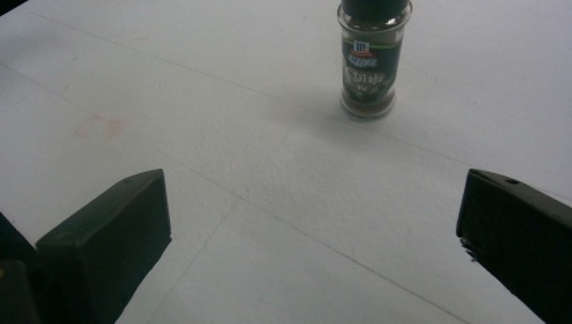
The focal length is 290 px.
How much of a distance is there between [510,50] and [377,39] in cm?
15.4

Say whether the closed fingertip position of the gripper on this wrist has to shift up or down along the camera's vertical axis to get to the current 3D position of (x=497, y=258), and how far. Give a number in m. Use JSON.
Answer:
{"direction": "down", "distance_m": 0.020}

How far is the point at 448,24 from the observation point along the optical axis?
0.271 m

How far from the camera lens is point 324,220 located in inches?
7.42

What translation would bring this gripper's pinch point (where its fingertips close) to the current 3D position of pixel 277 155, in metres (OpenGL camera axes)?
(-0.015, 0.011, -0.110)

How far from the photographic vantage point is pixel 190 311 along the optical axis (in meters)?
0.172

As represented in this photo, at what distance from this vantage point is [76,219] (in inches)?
2.48

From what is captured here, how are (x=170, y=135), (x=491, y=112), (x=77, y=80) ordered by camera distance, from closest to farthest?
1. (x=491, y=112)
2. (x=170, y=135)
3. (x=77, y=80)

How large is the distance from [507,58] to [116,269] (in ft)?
0.978

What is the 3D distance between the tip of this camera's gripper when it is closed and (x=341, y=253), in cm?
8.3

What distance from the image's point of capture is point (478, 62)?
9.43 inches

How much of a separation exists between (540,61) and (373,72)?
0.152 m

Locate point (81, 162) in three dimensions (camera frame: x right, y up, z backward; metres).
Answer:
(-0.179, -0.001, -0.255)

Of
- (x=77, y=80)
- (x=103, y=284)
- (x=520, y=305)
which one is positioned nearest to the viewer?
(x=103, y=284)

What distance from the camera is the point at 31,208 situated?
0.776 feet

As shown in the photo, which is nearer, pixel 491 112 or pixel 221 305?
pixel 221 305

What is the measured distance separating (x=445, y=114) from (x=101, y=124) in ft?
0.989

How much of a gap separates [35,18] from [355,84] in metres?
0.506

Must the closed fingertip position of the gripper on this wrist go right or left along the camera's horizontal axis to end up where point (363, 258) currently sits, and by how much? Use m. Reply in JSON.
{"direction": "right", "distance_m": 0.037}

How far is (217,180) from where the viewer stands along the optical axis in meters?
0.220

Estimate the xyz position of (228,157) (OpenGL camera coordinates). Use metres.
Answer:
(-0.045, 0.003, -0.230)

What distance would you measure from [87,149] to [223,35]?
0.180m

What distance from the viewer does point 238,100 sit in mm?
264

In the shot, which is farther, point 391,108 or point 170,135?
point 170,135

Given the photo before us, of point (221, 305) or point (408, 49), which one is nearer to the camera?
point (221, 305)

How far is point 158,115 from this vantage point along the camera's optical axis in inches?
10.70

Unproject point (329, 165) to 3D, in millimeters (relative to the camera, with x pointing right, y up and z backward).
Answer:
(32, -3, -210)
